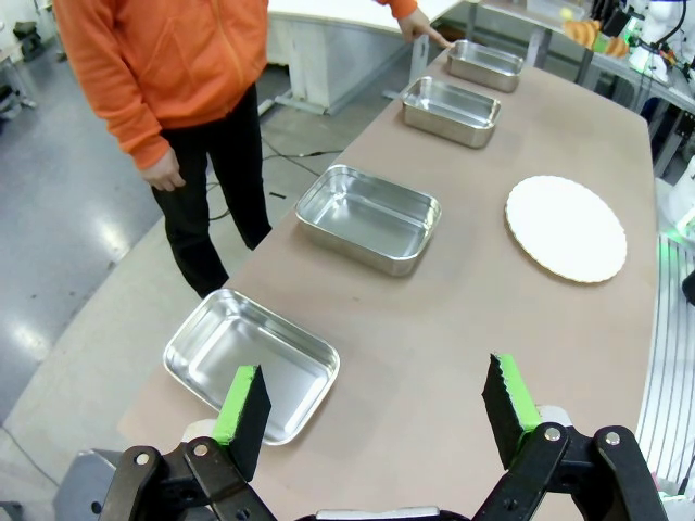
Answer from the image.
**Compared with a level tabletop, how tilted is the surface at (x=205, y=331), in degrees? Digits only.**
69

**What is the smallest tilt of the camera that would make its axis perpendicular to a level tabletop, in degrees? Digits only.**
36

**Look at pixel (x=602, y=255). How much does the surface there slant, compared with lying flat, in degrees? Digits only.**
8

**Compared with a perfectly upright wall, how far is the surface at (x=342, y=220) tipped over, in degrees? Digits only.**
83

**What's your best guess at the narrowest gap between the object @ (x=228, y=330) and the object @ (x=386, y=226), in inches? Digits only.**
5.0

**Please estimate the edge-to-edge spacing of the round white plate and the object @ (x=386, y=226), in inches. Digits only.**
4.7

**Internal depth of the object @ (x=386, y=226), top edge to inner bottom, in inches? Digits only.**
1.8

